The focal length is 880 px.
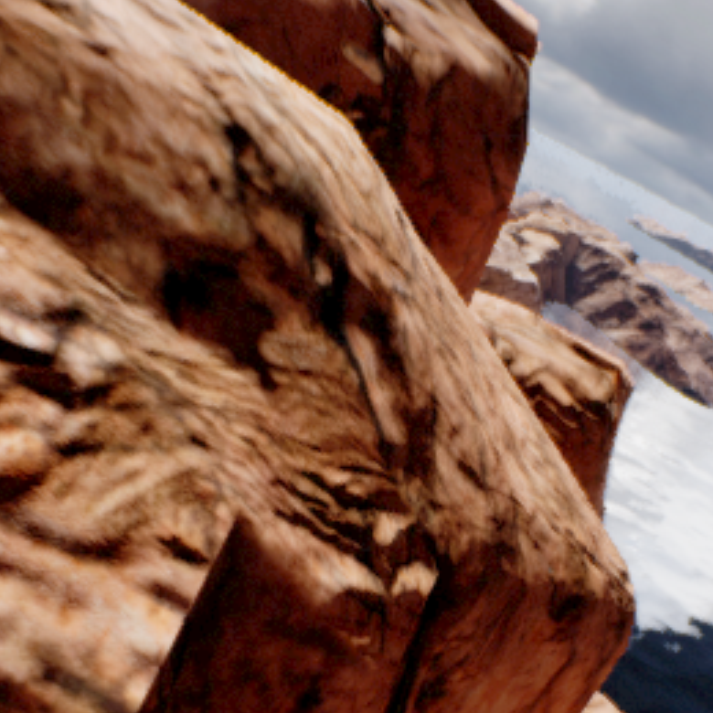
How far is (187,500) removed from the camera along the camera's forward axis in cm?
561

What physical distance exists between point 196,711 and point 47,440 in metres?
2.07

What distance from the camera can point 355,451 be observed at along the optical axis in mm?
7844

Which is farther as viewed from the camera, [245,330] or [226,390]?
[245,330]

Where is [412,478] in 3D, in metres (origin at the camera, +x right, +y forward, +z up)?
(0.55, 8.41, -1.21)

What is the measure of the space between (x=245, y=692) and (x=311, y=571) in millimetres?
1006

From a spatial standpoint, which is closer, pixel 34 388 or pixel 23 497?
pixel 23 497

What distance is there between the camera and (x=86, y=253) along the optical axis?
257 inches

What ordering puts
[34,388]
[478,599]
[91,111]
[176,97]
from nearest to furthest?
[34,388], [91,111], [176,97], [478,599]

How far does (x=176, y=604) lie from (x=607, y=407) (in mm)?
31414

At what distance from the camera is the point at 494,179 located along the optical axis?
55.8 feet

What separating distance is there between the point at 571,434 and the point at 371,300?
81.5 ft

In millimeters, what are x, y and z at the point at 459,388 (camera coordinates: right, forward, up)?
(1191, 10188, -416)

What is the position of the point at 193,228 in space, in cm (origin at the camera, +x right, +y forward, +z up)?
(-125, 717, 91)

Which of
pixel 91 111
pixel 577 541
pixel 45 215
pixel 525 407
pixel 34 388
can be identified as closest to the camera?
pixel 34 388

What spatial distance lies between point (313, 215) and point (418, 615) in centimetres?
372

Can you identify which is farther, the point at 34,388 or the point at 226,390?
the point at 226,390

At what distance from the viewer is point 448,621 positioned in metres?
8.88

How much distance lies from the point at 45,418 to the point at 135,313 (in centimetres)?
149

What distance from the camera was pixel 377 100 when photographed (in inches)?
562

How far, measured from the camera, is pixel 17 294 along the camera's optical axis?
5788 mm

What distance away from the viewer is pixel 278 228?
7907 millimetres

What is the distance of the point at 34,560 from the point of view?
182 inches
